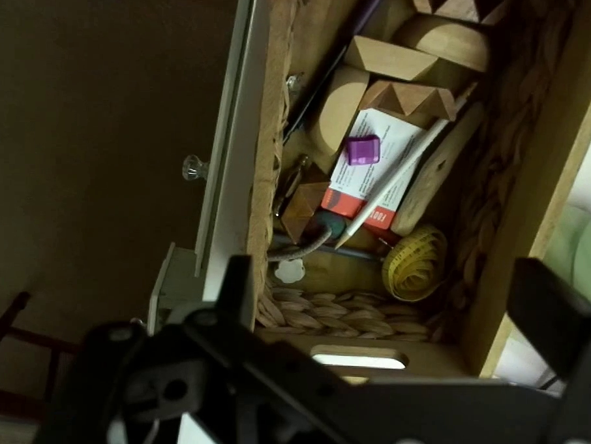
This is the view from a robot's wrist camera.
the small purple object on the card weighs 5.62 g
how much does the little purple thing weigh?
5.62 g
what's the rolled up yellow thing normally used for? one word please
measuring
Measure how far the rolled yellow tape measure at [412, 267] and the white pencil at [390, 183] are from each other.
79 mm
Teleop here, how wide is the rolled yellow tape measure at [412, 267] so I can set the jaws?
70 mm
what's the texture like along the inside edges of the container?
woven, like a thick braid
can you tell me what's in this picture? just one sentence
a robot gripper is over an open drawer holding a woven-edged container with wooden blocks, a white pencil, a card, a yellow tape measure and other small odds and ends.
